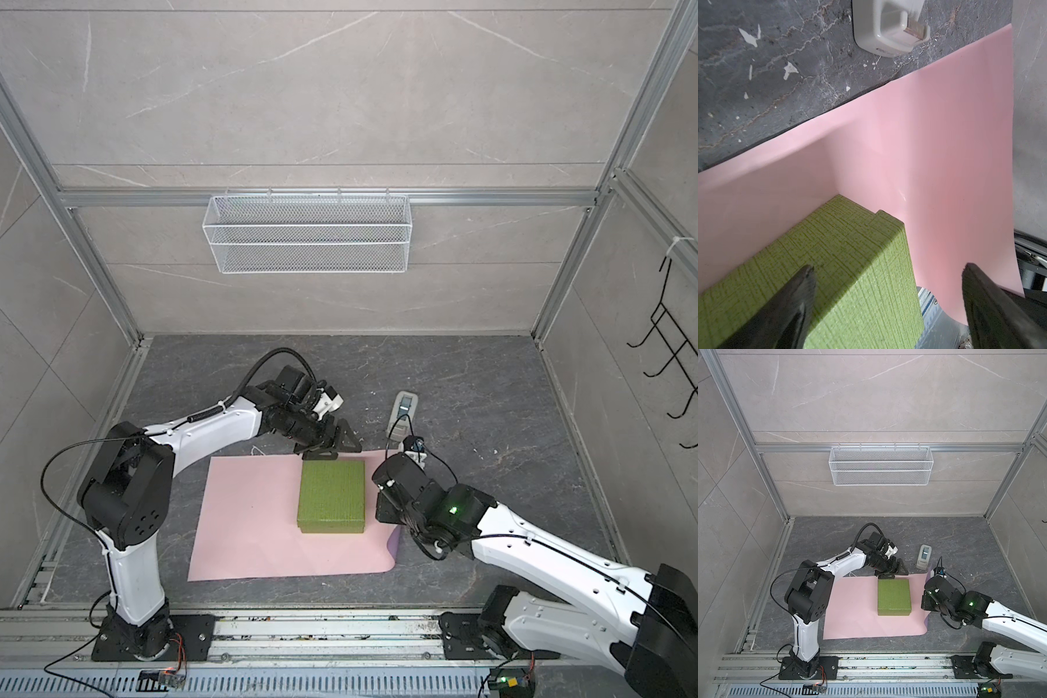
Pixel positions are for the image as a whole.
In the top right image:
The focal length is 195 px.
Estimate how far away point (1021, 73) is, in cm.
50.1
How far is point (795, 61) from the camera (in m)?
0.131
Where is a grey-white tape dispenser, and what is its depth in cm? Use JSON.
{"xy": [892, 27], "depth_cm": 14.0}
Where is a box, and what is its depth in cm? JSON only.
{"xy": [822, 287], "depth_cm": 10.4}
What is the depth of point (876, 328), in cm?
12.8
